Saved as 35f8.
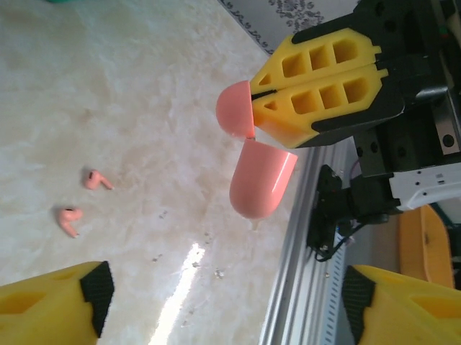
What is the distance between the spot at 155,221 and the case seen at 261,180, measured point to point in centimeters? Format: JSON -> {"answer_cm": 27.7}
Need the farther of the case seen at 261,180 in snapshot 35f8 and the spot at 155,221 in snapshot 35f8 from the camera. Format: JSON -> {"answer": "spot at 155,221 in snapshot 35f8"}
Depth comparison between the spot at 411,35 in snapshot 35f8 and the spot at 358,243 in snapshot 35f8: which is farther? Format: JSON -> {"answer": "spot at 358,243 in snapshot 35f8"}
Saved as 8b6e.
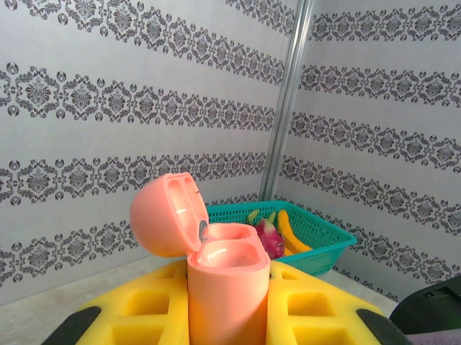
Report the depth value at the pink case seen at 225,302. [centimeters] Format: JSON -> {"answer_cm": 6.3}
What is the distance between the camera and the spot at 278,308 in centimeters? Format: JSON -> {"answer_cm": 6.2}
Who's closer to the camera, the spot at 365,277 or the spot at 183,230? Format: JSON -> {"answer": "spot at 183,230"}
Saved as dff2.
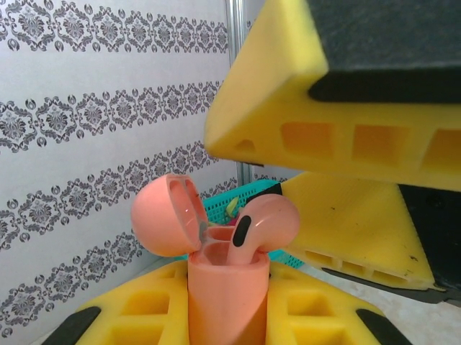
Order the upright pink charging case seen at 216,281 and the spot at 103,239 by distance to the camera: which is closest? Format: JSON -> {"answer": "upright pink charging case seen at 216,281"}
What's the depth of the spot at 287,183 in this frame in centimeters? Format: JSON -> {"answer_cm": 11.3}
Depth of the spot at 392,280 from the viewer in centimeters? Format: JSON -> {"answer_cm": 9.5}
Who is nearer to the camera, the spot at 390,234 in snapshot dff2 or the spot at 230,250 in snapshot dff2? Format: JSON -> {"answer": "spot at 230,250 in snapshot dff2"}
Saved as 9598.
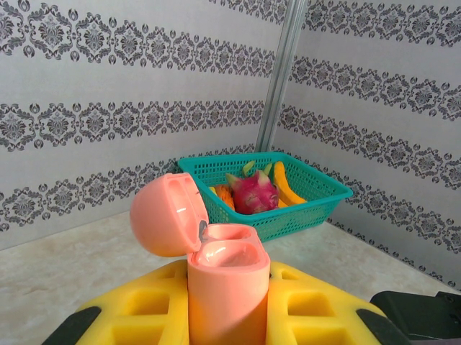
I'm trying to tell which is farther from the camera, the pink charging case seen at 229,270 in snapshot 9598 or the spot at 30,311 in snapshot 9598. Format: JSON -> {"answer": "spot at 30,311 in snapshot 9598"}
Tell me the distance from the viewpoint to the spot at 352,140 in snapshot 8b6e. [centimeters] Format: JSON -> {"answer_cm": 74.1}
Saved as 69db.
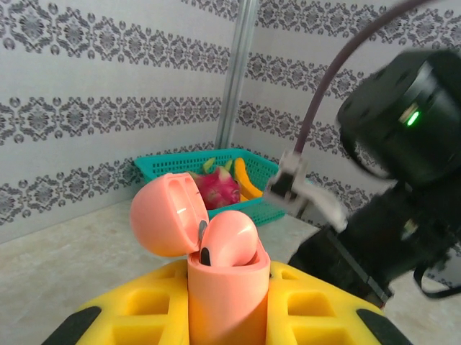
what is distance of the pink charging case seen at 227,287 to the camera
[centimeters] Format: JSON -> {"answer_cm": 6.3}
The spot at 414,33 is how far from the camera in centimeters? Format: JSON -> {"answer_cm": 57.3}
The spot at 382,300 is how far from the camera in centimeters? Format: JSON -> {"answer_cm": 18.3}
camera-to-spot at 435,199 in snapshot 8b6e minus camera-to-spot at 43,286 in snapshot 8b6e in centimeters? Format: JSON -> {"answer_cm": 14.4}
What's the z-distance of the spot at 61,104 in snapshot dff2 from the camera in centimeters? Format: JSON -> {"answer_cm": 43.9}
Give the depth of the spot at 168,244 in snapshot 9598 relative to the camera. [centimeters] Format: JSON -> {"answer_cm": 6.7}
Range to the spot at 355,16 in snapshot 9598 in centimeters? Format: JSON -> {"answer_cm": 65.5}
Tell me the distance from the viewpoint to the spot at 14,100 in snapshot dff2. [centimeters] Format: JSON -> {"answer_cm": 39.1}
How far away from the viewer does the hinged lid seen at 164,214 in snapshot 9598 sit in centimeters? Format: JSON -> {"answer_cm": 6.5}
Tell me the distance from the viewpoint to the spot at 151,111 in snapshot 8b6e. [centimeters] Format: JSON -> {"answer_cm": 54.9}
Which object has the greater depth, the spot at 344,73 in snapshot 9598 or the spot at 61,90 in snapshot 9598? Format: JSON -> {"answer": "spot at 344,73 in snapshot 9598"}
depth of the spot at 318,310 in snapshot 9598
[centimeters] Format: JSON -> {"answer_cm": 6.8}
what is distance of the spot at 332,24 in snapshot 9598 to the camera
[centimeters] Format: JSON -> {"answer_cm": 69.4}
